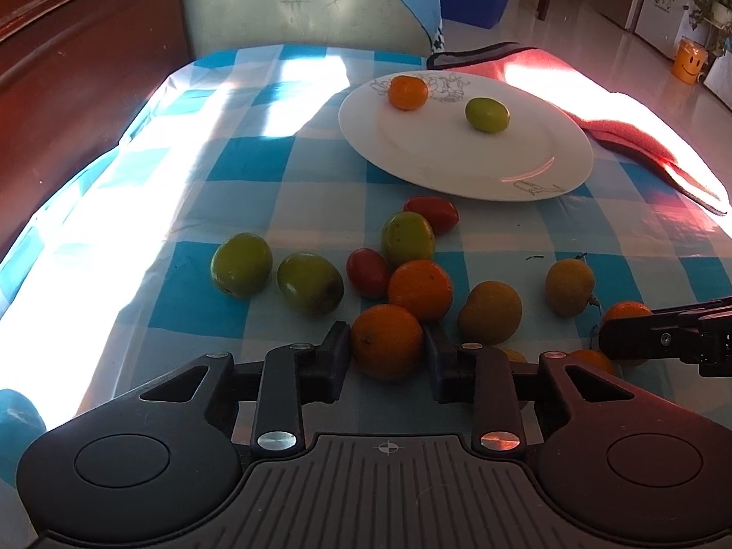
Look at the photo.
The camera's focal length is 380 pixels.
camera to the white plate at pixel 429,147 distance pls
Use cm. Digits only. 27.5
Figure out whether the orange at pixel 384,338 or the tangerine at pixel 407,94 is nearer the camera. orange
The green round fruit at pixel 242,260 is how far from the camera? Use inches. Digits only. 6.7
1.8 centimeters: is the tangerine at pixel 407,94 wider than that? yes
